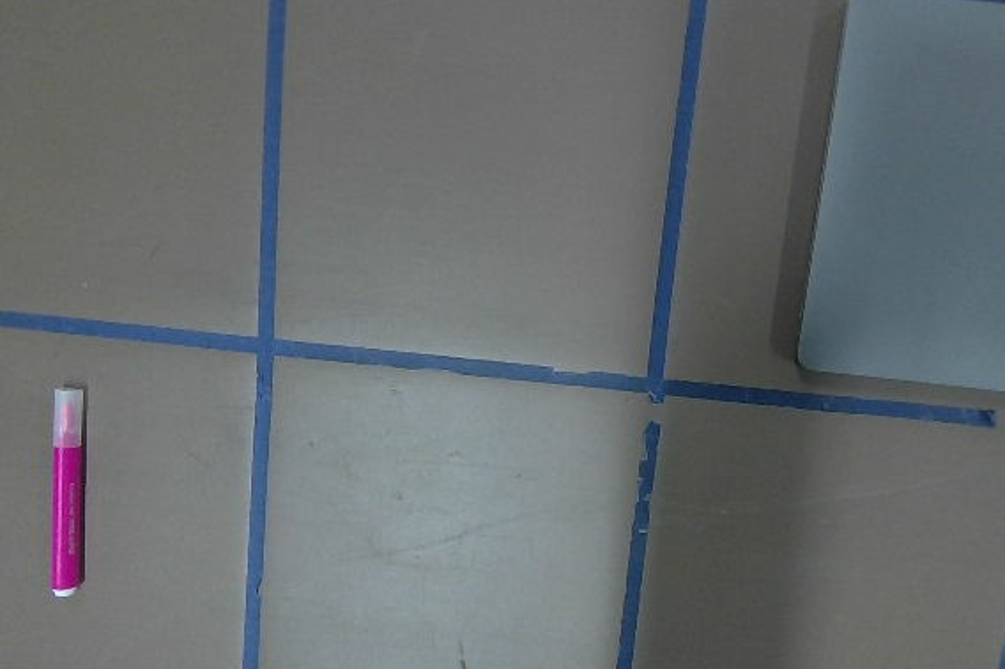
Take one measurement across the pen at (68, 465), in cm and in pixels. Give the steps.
Actual size ~ 13.3 cm
Opposite edges: (67, 595), (69, 388)
Size in pixels = sqrt((69 - 67)**2 + (595 - 388)**2) = 207 px
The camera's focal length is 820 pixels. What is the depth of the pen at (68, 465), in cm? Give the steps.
Distance = focal length * actual size / size in pixels = 820 * 13.3 / 207 = 52.7 cm
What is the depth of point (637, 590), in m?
0.521
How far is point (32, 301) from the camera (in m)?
0.507
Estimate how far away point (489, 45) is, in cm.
47.5
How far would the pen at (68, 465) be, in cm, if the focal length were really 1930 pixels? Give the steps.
Distance = focal length * actual size / size in pixels = 1930 * 13.3 / 207 = 124.0 cm
